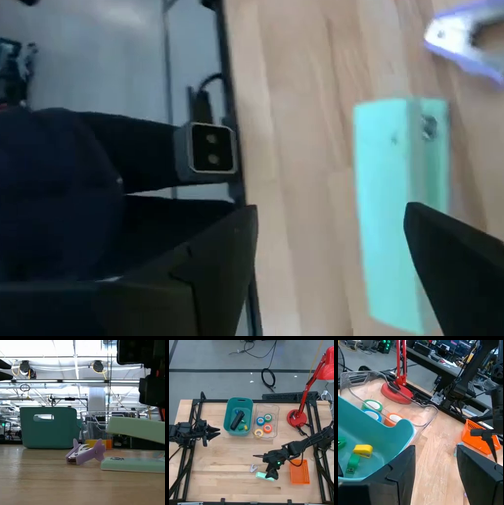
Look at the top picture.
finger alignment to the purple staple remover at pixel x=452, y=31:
Right 7 cm, up 6 cm.
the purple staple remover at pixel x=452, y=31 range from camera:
16 cm.
